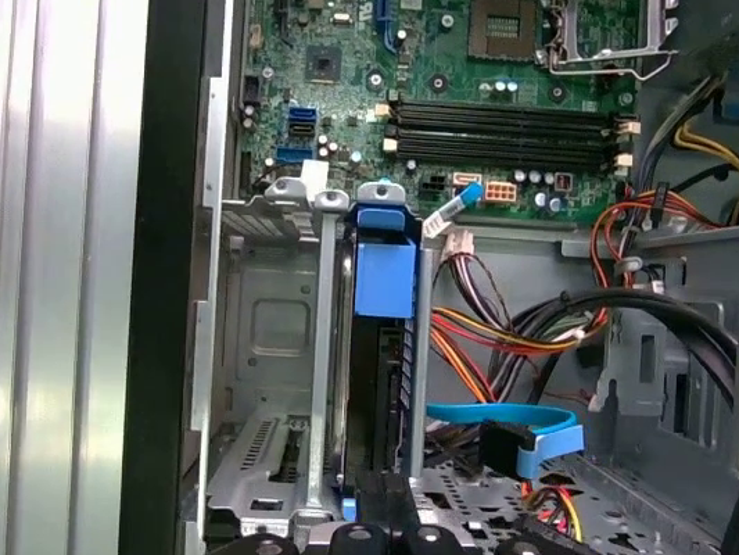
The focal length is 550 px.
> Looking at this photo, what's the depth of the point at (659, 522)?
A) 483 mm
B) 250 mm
B
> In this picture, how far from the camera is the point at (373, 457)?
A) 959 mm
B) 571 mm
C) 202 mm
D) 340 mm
C
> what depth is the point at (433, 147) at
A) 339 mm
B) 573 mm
A
